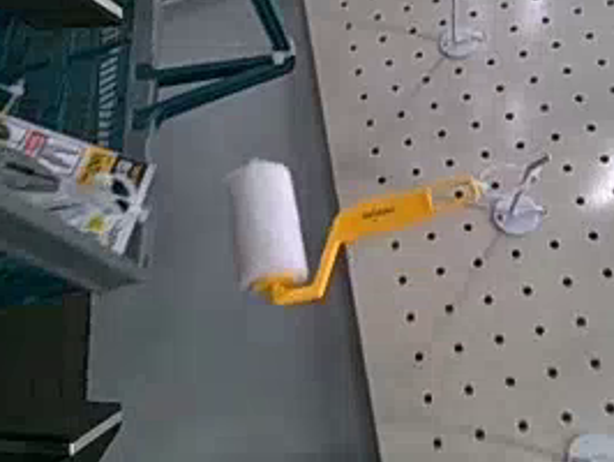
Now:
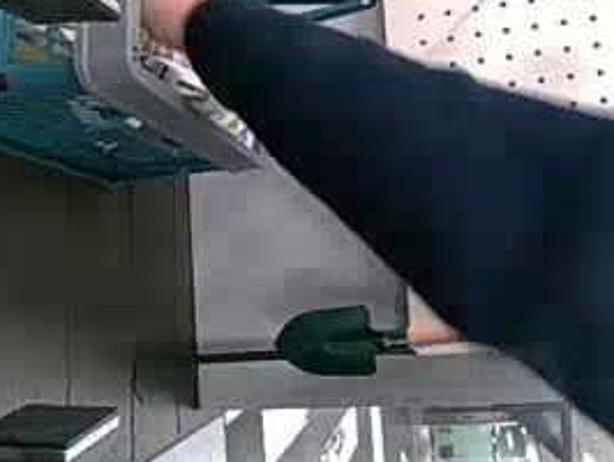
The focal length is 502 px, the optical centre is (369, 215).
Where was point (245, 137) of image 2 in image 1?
[115, 238]
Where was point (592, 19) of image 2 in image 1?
[566, 73]
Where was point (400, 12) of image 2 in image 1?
[338, 93]
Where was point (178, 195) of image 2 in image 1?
[69, 347]
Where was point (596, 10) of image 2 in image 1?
[569, 63]
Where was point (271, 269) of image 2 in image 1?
[192, 441]
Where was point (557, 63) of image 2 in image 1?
[536, 124]
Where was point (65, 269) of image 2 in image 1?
out of view
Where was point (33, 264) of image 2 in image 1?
out of view
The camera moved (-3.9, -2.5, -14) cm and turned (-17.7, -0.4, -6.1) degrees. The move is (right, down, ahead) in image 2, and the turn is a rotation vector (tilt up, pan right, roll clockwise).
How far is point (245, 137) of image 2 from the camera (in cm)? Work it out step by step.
Match in image 1: (115, 238)
Lens distortion: small
Corrected for the turn = (115, 238) rotated by (17.7, 0.4, 6.1) degrees = (116, 52)
Parallax in x = 116 − 245 = -129 px
Pixels from centre = 116 − 369 = -253 px
Depth = (focal length × move right − pixels from centre × move ahead) ÷ parallax = (502 × (-3.9) − (-253) × (-14)) ÷ (-129) = (-1957.8 − 3542) ÷ (-129) = -5499.8 ÷ (-129) = 42.6 cm
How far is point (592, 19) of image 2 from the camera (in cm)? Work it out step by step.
Match in image 1: (566, 73)
Lens distortion: small
Corrected for the turn = (566, 73) rotated by (17.7, 0.4, 6.1) degrees = (624, -90)
Parallax in y = -90 − 19 = -109 px
Pixels from centre = -90 − 215 = -305 px
Depth = (focal length × move down − pixels from centre × move ahead) ÷ parallax = (502 × (-2.5) − (-305) × (-14)) ÷ (-109) = (-1255 − 4270) ÷ (-109) = -5525 ÷ (-109) = 50.7 cm
